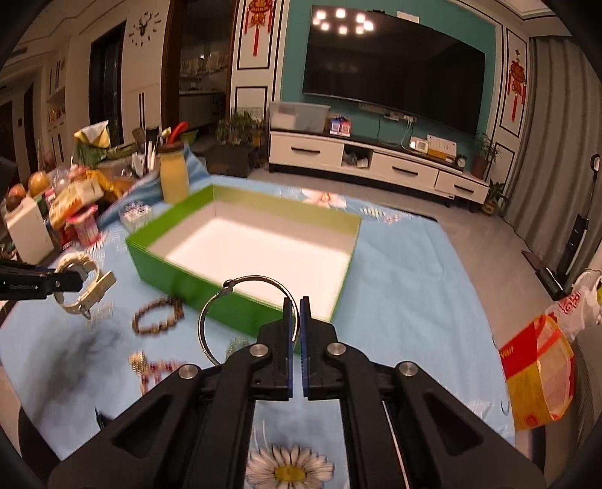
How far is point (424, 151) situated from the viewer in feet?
5.750

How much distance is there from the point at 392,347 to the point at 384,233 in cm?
26.5

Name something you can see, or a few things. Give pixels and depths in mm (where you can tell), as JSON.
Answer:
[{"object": "gold trinket", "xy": [137, 361], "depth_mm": 181}, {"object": "brown bead bracelet", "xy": [156, 316]}, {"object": "yellow jar", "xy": [174, 175], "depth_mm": 455}, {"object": "green box", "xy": [211, 277]}, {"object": "red-yellow bag", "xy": [538, 372]}, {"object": "red bead bracelet", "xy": [158, 367]}]

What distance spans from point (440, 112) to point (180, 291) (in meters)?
2.301

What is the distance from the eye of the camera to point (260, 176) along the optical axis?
6.212ft

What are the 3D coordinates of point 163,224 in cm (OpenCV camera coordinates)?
(-20.6, -3.2, 31.3)

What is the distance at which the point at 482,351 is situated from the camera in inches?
8.77

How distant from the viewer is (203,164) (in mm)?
2135

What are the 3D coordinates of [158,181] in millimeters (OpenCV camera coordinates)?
(-330, -150, 463)

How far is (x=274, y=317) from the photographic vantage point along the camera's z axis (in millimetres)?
202

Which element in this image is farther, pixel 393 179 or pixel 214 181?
pixel 393 179

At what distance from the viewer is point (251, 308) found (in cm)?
20.6

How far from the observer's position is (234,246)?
37.2 cm

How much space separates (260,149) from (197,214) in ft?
5.889

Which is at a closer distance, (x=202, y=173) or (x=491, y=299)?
(x=202, y=173)

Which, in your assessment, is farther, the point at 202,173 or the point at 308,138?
the point at 308,138

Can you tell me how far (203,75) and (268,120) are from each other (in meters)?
2.636

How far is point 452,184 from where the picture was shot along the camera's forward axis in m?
1.660
